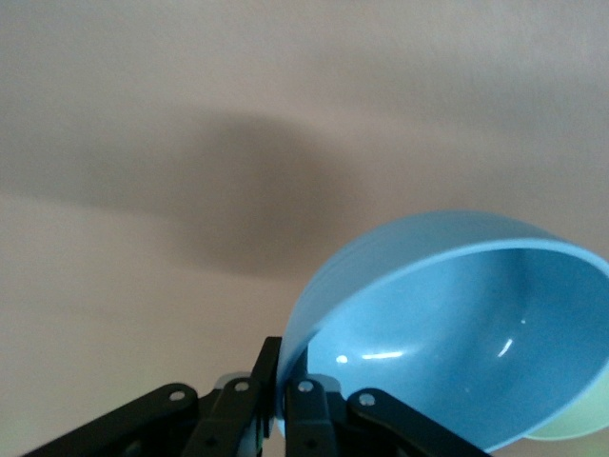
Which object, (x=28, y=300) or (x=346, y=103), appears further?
(x=28, y=300)

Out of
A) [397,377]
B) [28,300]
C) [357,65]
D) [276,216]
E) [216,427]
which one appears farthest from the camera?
[28,300]

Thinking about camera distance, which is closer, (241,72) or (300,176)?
(241,72)

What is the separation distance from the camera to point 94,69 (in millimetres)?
240

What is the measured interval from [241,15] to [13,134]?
0.599 feet

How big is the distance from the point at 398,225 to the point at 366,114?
0.502ft

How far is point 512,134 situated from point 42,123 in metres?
0.34

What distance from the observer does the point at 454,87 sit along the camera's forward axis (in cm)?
25.2

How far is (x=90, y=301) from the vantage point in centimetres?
33.9

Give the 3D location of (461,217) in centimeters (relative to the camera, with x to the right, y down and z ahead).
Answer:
(5.3, -0.5, 12.8)

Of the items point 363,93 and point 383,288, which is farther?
point 363,93

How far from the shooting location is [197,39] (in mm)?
234

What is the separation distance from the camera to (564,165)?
28.1cm

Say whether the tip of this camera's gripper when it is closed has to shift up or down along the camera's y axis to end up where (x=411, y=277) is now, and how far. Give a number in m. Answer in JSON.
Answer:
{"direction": "up", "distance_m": 0.041}

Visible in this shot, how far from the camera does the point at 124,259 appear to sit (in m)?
0.32

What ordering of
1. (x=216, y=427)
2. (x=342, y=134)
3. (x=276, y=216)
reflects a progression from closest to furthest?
(x=216, y=427), (x=342, y=134), (x=276, y=216)

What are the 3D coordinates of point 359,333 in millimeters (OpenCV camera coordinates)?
(26, 50, 182)

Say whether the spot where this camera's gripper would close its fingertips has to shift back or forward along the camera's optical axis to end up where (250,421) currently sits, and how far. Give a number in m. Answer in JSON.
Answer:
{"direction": "back", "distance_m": 0.066}

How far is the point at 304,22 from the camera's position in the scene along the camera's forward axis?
9.09 inches

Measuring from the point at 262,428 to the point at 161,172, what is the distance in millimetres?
215

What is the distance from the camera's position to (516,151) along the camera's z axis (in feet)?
0.90

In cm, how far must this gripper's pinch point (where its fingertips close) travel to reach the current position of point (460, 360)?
8.9

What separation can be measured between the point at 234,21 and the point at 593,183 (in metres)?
0.29

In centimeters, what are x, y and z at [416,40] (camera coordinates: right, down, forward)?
(7.0, -12.4, 23.7)

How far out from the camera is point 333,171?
281mm

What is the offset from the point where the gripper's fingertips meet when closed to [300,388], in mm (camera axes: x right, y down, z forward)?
(8, -12, -47)

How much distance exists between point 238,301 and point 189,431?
0.777ft
